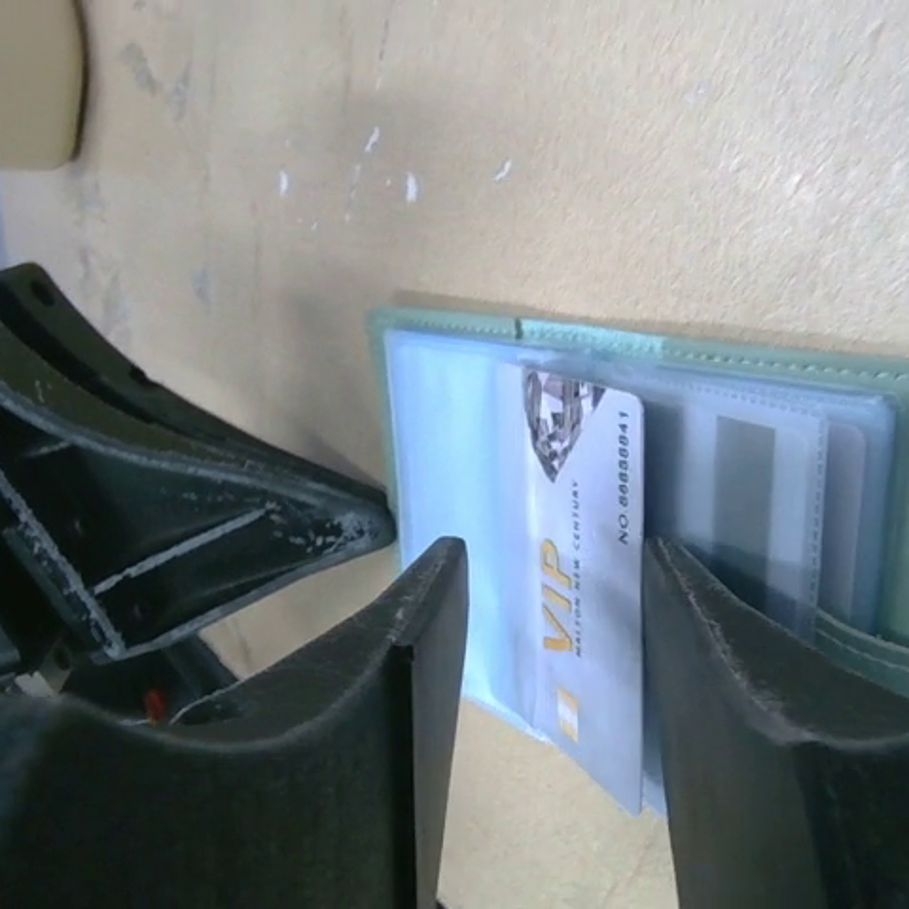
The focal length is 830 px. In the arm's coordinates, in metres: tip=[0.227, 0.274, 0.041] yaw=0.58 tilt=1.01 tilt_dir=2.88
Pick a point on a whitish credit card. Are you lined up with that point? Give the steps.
Whitish credit card: pixel (578, 425)
Spot straight below the gripper: (610, 535)
Error right in the picture: about -0.008 m
Error up in the picture: about 0.020 m
Picture right, in the arm's axes = (cos(yaw), sin(yaw)) = (cos(0.58), sin(0.58)) = (0.836, 0.548)
Picture up, in the arm's axes = (-sin(yaw), cos(yaw)) = (-0.548, 0.836)
Move = error right * picture right + error up * picture up = -0.008 * (0.836, 0.548) + 0.020 * (-0.548, 0.836) = (-0.018, 0.012) m
New position = tip + move = (0.227, 0.274) + (-0.018, 0.012) = (0.209, 0.286) m
Length of the move = sqrt((-0.018)^2 + 0.012^2) = 0.022 m
Lined up (within 0.02 m)? 0.022 >= 0.02, so no
